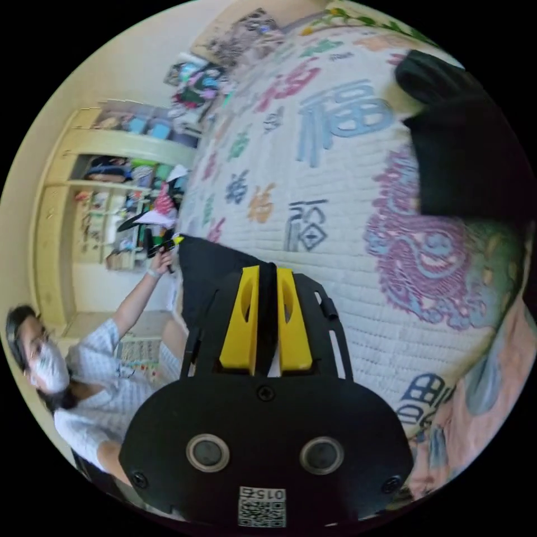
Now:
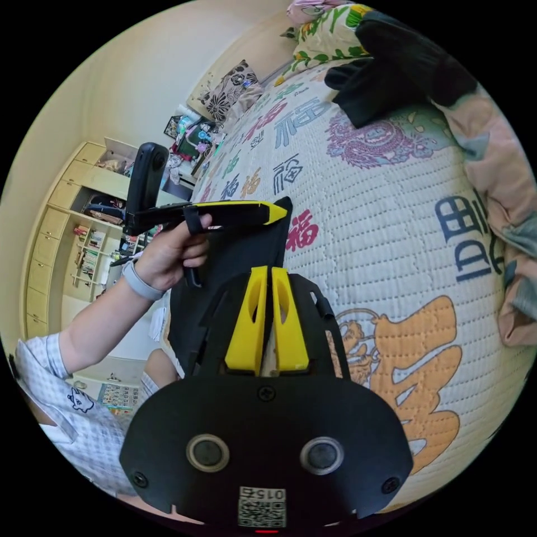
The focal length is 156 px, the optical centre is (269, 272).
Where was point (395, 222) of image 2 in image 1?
[375, 376]
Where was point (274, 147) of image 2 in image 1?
[295, 156]
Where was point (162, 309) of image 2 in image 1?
[174, 280]
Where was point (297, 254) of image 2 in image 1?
hidden
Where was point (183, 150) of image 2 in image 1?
[186, 98]
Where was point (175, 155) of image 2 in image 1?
[179, 103]
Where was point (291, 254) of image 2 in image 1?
hidden
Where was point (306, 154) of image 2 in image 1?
[336, 210]
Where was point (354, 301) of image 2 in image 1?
hidden
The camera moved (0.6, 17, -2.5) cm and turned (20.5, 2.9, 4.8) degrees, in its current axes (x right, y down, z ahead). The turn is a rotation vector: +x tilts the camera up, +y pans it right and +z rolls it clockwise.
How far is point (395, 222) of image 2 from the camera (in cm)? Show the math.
In image 1: (375, 376)
Lens distortion: too large to triangulate
Depth ≈ 10.1 cm
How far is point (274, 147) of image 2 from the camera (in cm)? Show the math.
In image 1: (295, 156)
Lens distortion: too large to triangulate
Depth ≈ 27.7 cm
